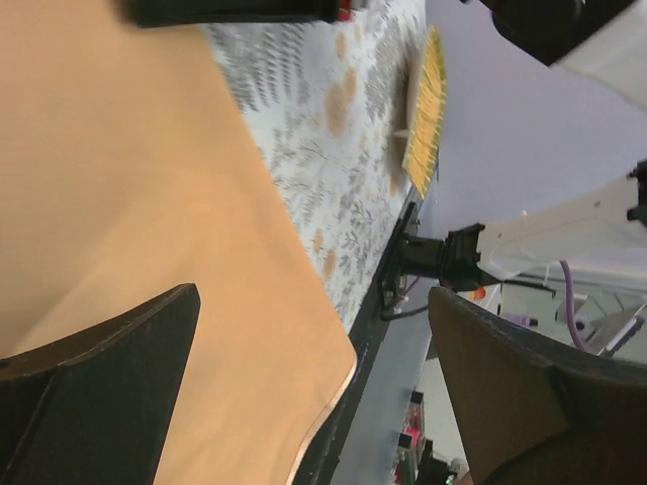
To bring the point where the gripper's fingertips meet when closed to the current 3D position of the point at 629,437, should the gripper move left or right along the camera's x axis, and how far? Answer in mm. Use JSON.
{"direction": "right", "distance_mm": 46}

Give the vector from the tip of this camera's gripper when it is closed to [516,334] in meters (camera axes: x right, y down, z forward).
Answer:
(0.050, 0.003, -0.055)

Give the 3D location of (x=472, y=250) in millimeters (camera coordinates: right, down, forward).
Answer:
(212, 5, 534)

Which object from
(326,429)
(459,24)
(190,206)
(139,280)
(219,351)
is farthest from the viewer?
(459,24)

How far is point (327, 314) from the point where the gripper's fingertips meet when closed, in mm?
240

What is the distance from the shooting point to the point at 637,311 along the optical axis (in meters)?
0.80

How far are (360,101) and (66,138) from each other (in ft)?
1.03

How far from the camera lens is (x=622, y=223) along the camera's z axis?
1.207ft

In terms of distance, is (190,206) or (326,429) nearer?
(190,206)

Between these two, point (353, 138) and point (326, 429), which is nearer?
point (353, 138)

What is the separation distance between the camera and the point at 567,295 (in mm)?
496

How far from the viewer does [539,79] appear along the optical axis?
2.072 feet

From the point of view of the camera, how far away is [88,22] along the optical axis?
0.15m

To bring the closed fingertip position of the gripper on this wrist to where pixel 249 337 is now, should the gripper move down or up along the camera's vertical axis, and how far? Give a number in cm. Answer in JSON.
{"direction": "down", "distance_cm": 4.4}

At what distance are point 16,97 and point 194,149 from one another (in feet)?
0.27

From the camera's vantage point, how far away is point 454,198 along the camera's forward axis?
2.818 ft

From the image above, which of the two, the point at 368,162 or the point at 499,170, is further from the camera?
the point at 499,170

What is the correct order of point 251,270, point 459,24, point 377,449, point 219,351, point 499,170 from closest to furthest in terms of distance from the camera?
point 219,351, point 251,270, point 459,24, point 377,449, point 499,170

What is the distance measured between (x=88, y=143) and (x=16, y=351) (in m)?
0.08

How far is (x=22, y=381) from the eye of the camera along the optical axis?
6.1 centimetres

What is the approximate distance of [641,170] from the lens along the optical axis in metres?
0.36

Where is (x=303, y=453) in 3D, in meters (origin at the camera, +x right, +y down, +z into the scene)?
(-0.011, 0.196, 0.374)

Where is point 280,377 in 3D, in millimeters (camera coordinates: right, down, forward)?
(-28, 105, 316)

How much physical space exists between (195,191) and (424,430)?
1.00 metres

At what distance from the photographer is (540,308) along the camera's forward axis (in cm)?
300.9

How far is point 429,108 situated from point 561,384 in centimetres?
56.4
